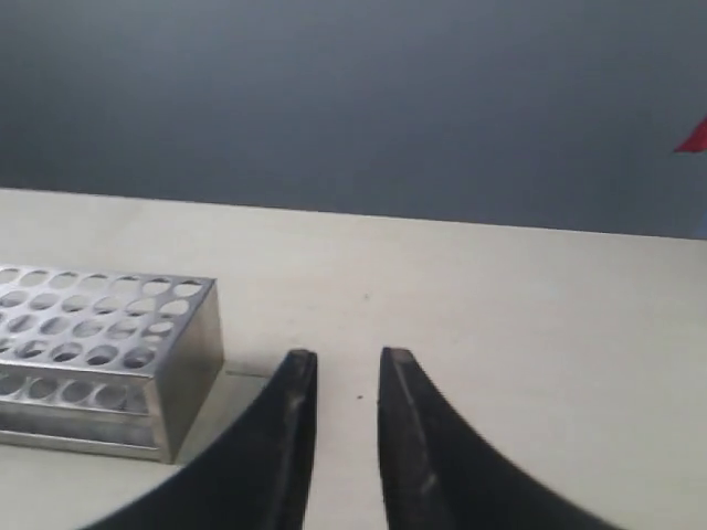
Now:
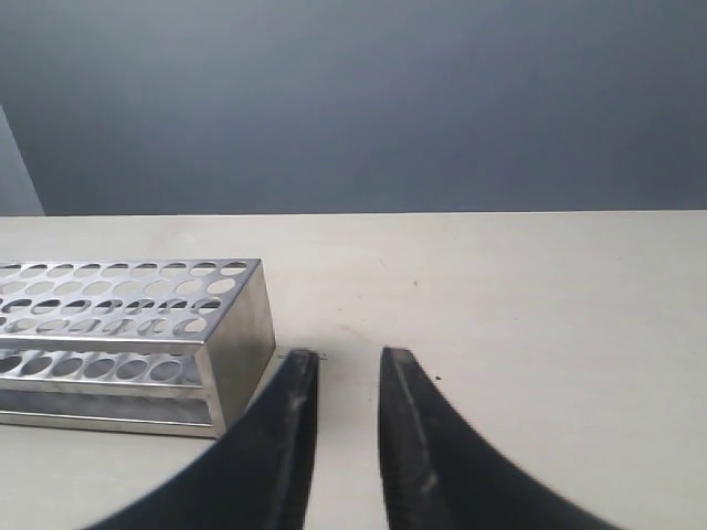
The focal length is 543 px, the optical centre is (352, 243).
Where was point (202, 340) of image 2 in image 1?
[152, 374]
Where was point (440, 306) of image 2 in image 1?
[388, 326]
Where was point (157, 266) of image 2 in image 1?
[108, 278]
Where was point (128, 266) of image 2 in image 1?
[78, 276]
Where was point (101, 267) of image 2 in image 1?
[49, 275]
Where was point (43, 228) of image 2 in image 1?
out of view
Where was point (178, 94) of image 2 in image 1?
[133, 66]
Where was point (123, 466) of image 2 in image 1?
[66, 486]
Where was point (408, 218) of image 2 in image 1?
[363, 224]
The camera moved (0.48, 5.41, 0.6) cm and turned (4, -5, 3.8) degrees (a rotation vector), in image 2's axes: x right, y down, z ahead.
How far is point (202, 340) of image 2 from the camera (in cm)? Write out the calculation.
In image 1: (152, 374)
Lens distortion: small
Corrected for the turn = (152, 374) rotated by (-4, 5, -3.8) degrees = (211, 422)
Parallax in y = 422 - 340 = 82 px
Pixels from centre = 422 - 243 = 179 px
Depth = (focal length * move down - pixels from centre * move ahead) / parallax = (543 * 5.41 - 179 * 0.6) / 82 = (2937.63 - 107.4) / 82 = 2830.23 / 82 = 34.5 cm
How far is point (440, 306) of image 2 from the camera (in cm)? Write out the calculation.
In image 1: (388, 326)
Lens distortion: small
Corrected for the turn = (388, 326) rotated by (-4, 5, -3.8) degrees = (444, 362)
Parallax in y = 362 - 306 = 56 px
Pixels from centre = 362 - 243 = 119 px
Depth = (focal length * move down - pixels from centre * move ahead) / parallax = (543 * 5.41 - 119 * 0.6) / 56 = (2937.63 - 71.4) / 56 = 2866.23 / 56 = 51.2 cm
